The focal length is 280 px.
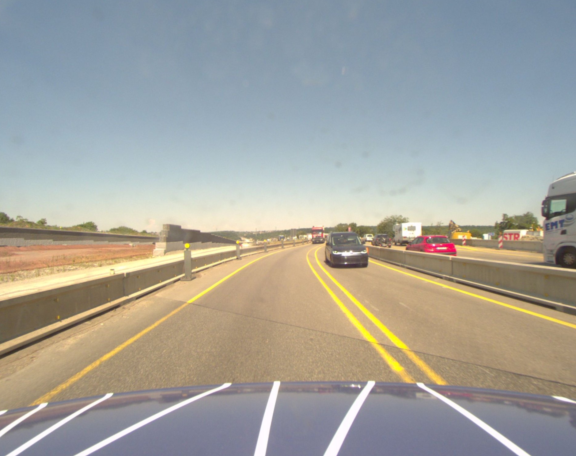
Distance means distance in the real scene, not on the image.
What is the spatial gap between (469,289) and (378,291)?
2.42m

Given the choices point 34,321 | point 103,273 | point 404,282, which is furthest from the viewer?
point 103,273

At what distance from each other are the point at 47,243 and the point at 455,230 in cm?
9619

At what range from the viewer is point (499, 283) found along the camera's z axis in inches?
275

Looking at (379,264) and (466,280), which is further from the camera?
(379,264)

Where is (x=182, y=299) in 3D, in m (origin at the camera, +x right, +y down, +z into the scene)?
(-3.08, 2.09, 7.90)

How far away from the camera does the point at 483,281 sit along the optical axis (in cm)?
760

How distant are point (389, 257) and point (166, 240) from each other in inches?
1464

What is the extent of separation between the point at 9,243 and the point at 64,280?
70520 mm

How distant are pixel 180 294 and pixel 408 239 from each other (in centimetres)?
3175

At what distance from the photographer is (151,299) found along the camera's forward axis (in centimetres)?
808

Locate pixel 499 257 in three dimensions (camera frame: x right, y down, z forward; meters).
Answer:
(14.07, 1.96, 19.10)

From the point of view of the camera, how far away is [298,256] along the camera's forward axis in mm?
24702

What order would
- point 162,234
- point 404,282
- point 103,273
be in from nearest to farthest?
point 404,282 → point 103,273 → point 162,234

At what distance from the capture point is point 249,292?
8.70m

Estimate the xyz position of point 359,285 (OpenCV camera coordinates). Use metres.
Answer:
(2.44, 1.98, 9.56)

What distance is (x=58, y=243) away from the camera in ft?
250

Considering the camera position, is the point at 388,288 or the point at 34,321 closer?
the point at 34,321

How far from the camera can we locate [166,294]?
28.6 feet

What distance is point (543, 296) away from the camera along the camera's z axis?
228 inches

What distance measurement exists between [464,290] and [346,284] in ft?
11.5

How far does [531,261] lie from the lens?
16.1m

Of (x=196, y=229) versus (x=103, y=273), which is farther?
(x=196, y=229)
